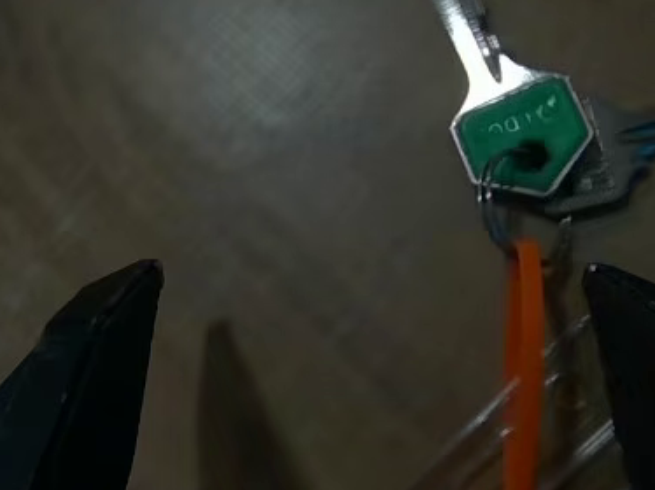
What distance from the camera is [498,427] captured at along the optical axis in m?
0.12

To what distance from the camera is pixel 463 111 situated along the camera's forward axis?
0.12 meters

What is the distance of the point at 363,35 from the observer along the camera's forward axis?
0.13 meters

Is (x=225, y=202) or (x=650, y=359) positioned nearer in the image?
(x=650, y=359)

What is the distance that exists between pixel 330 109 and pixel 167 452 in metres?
0.07

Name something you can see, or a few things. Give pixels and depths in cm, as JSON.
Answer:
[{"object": "orange tag strap", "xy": [524, 380], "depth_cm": 10.5}]

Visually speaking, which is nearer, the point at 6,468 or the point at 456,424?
the point at 6,468

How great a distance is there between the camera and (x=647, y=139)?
0.11m

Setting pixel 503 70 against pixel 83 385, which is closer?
pixel 83 385

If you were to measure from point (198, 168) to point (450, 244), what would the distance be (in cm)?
4.9

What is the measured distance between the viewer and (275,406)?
126 mm

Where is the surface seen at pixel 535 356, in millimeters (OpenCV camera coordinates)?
(31, 16, 105)

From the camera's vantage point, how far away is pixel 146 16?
0.14 metres

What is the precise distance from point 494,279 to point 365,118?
0.121 feet

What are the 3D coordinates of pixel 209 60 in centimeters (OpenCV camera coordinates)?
(-2.3, -3.6, 13.5)

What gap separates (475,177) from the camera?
0.385 ft

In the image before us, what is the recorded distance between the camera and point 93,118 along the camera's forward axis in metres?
0.14
